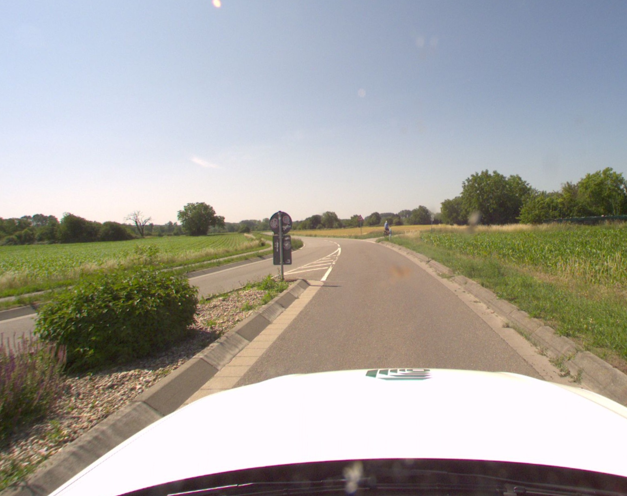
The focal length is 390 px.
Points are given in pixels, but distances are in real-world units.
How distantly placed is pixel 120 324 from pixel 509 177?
74.1 meters

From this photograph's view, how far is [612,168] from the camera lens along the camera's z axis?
56.7 m

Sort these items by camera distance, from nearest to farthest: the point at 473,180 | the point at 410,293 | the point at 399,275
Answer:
the point at 410,293, the point at 399,275, the point at 473,180

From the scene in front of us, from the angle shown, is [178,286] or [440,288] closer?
[178,286]

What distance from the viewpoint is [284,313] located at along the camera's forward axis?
281 inches

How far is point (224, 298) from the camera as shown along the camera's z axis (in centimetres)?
834

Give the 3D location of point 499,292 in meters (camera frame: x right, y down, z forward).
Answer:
(3.33, 0.81, 6.63)

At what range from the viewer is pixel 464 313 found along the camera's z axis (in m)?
6.27

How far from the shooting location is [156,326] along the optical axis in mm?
5077

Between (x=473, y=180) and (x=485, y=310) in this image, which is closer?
(x=485, y=310)

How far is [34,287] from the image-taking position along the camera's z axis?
14.5 meters

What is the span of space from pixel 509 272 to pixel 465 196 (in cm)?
6304

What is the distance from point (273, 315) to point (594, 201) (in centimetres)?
6858

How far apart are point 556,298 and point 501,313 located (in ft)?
3.92

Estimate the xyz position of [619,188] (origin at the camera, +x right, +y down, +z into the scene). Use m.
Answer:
(48.31, -9.12, 53.69)

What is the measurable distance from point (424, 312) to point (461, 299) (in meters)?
1.29

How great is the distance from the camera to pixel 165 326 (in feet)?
17.0

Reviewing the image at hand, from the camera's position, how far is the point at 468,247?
67.7ft

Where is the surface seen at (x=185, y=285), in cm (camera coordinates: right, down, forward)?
(-156, 46, 548)

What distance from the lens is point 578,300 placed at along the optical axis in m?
5.77

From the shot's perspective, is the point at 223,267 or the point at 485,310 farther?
the point at 223,267

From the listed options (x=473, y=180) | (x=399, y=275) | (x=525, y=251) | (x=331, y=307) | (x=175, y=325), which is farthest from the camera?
(x=473, y=180)

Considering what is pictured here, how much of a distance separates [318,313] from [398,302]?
5.00 ft
